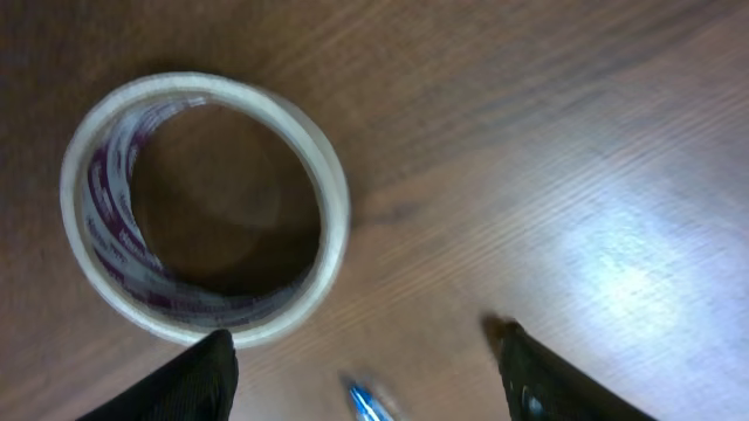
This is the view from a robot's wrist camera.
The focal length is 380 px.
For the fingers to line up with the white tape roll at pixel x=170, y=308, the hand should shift 7.3cm to the left.
